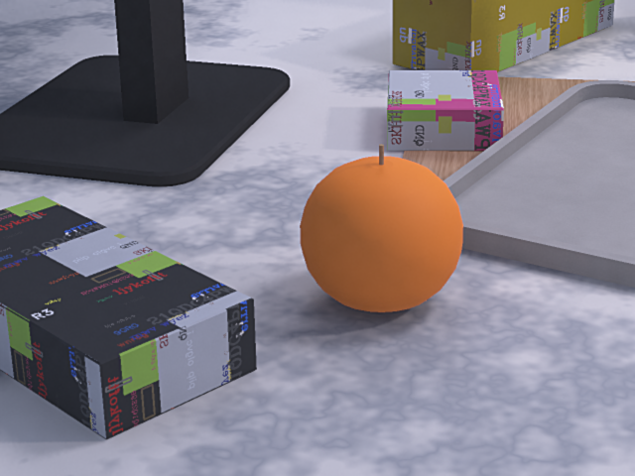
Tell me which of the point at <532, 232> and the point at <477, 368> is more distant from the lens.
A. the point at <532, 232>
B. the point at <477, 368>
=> A
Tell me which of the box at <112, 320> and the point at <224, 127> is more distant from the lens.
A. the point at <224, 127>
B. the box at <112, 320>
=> A
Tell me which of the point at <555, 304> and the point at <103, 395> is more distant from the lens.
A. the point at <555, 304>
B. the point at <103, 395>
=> A
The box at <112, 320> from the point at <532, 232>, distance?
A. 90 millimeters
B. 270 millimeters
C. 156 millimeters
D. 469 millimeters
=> B
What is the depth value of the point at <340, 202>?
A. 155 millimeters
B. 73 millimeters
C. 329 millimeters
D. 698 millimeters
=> D
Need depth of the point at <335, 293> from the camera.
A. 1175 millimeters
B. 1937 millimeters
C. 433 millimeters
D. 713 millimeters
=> D
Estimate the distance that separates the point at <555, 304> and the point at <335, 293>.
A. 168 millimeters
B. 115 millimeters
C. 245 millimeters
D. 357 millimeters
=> B
